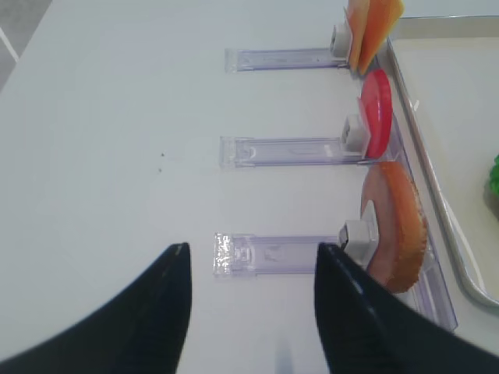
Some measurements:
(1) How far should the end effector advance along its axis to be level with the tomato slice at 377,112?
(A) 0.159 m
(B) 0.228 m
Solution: (B)
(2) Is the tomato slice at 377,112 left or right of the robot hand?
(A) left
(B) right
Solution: (B)
